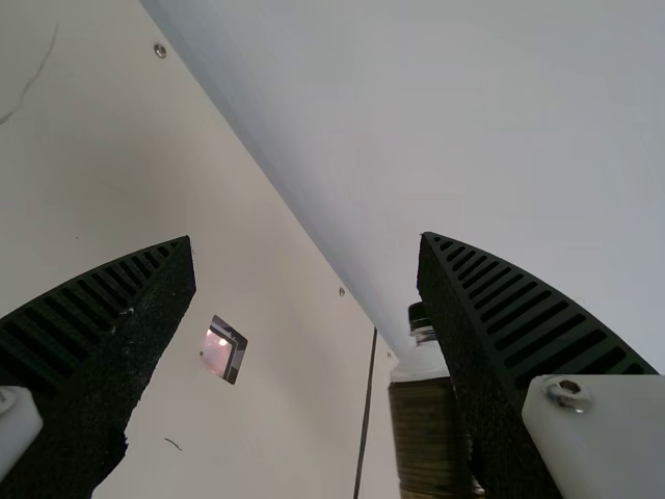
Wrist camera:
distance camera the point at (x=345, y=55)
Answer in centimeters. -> 43.1 centimeters
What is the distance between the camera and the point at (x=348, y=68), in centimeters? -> 44.1 centimeters
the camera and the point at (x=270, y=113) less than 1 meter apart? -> Yep
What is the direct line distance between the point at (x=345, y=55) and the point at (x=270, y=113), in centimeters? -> 12.2 centimeters
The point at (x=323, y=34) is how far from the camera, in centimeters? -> 41.6 centimeters
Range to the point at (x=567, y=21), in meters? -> 0.384 meters
